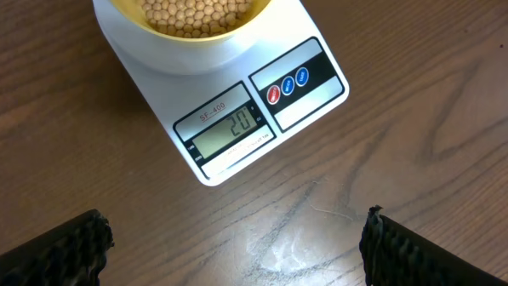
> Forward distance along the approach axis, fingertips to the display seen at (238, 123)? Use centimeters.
13.6 cm more.
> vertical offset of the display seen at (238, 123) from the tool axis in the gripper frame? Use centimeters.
Go 2.1 cm down.
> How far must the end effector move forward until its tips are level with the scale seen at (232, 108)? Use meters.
Estimated 0.140 m.
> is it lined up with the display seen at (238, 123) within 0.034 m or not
yes
